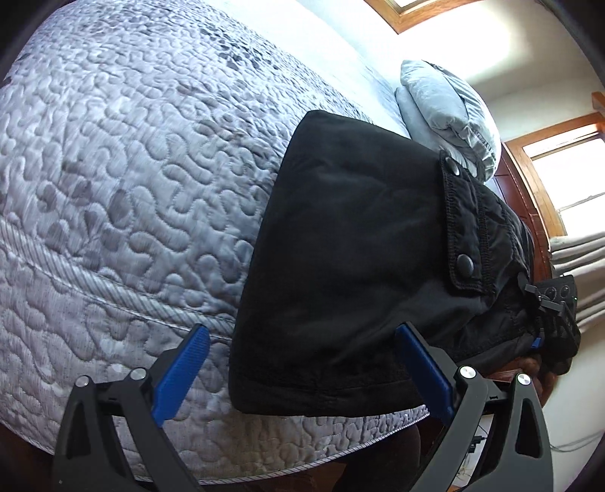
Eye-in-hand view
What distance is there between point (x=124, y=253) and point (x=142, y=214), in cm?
approximately 3.2 cm
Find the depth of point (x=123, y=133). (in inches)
approximately 5.3 in
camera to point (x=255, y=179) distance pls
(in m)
approximately 0.232 m
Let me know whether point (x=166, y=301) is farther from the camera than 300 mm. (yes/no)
no
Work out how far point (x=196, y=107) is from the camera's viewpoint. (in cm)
approximately 19.6 cm
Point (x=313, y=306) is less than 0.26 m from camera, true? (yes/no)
yes
